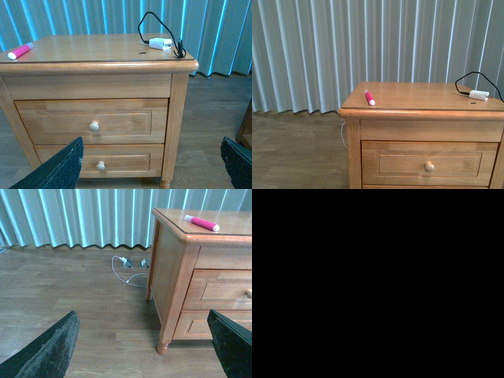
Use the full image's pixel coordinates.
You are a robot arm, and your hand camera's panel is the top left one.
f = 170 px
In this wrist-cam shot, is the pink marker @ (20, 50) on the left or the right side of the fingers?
Left
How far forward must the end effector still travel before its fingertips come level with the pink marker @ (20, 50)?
~33.8 cm
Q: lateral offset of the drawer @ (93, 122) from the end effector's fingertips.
11.7 cm left
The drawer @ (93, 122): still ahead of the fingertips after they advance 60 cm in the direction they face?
No
